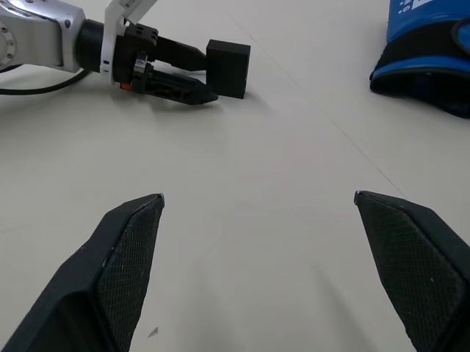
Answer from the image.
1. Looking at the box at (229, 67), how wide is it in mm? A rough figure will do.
43 mm.
